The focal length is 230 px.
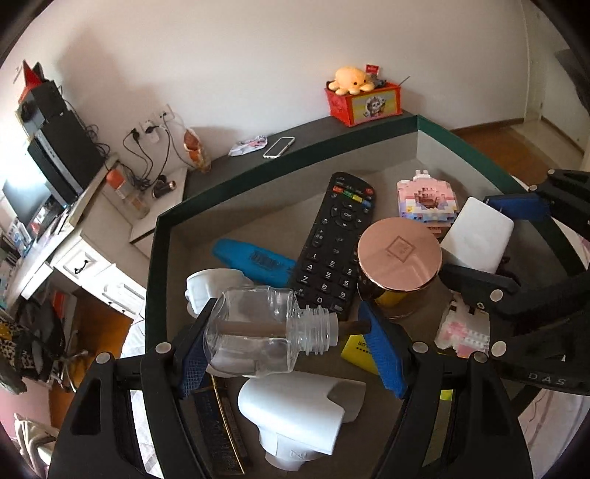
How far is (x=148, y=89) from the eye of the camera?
2.268 ft

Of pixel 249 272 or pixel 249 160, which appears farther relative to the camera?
pixel 249 160

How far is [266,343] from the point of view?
88 millimetres

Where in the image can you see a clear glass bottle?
(254, 335)

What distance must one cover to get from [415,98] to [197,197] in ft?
4.906

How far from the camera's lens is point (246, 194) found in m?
0.195

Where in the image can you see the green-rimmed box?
(236, 172)

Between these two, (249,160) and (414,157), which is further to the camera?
(249,160)

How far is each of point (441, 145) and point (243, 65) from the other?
0.972 m

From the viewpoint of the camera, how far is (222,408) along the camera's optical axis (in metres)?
0.110

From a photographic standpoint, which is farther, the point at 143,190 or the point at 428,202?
the point at 143,190

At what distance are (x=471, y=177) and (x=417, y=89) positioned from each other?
1382 millimetres

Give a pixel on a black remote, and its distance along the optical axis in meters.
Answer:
(332, 243), 0.152 meters

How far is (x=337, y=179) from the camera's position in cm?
18.8

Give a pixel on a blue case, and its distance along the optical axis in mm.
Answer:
(254,258), 170 mm

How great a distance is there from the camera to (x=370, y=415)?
3.80 inches

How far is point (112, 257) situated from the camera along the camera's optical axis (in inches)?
26.53

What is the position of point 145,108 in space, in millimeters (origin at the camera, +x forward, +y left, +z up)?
(748, 653, 611)

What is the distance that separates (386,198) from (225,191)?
0.144 m

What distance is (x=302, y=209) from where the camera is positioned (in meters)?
0.212

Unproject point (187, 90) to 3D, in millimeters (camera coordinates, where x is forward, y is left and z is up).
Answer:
(767, 452, 672)
